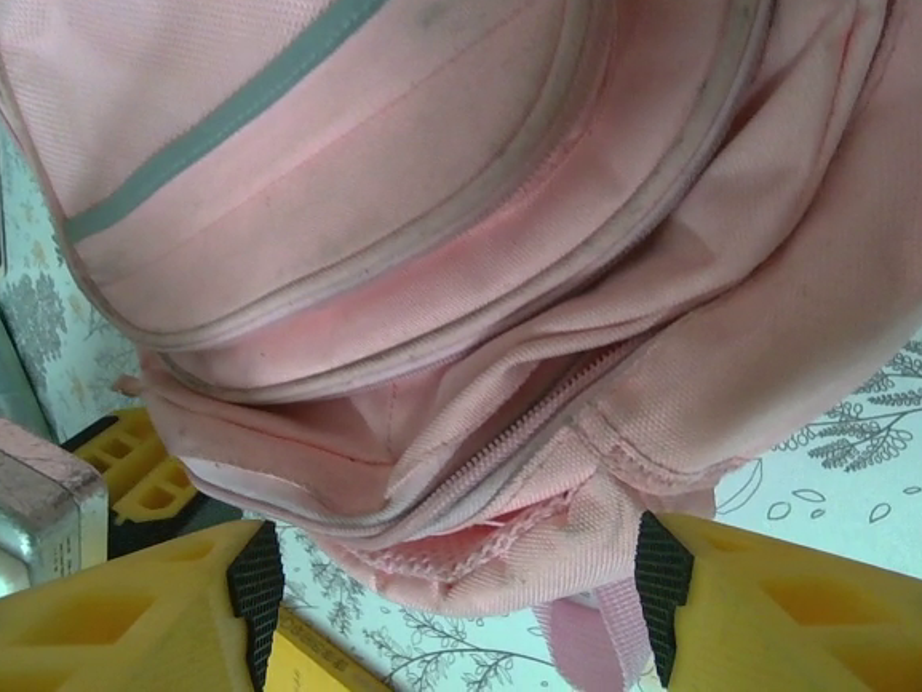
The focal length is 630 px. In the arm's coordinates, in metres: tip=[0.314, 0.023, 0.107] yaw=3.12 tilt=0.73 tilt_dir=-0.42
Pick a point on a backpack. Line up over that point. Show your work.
Backpack: pixel (483, 232)
Going straight down, the gripper lands at: (591, 453)
Offset right in the image ≈ -0.029 m
Offset up in the image ≈ 0.043 m
Image right, in the arm's axes = (cos(yaw), sin(yaw)) = (cos(3.12), sin(3.12)) = (-1.000, 0.022)
Image up, in the arm's axes = (-sin(yaw), cos(yaw)) = (-0.022, -1.000)
Move = offset right × image right + offset up × image up = -0.029 × (-1.000, 0.022) + 0.043 × (-0.022, -1.000) = (0.028, -0.044) m
Target = tip + move = (0.314, 0.023) + (0.028, -0.044) = (0.342, -0.021) m
Length of the move = √(0.028² + (-0.044)²) = 0.052 m
Lined up already (within 0.02 m)? 0.052 ≥ 0.02, so no
